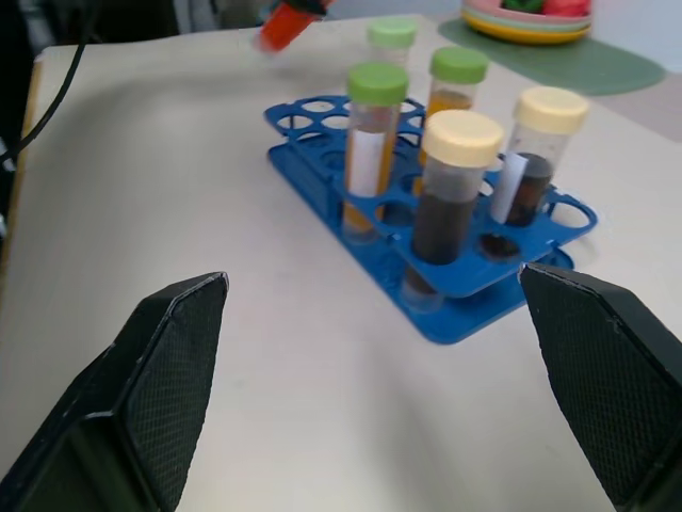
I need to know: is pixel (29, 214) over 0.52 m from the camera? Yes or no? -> No
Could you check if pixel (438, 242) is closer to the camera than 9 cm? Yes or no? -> No
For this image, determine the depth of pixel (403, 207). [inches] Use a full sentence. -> Measured from the camera, pixel (403, 207) is 10.7 in away.
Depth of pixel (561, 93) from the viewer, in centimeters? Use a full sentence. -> From the lens, pixel (561, 93) is about 22.2 cm away.
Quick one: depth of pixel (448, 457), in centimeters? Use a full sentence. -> The camera sees pixel (448, 457) at a depth of 19.3 cm.
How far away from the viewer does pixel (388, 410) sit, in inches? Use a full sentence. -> In this image, the depth of pixel (388, 410) is roughly 8.4 in.
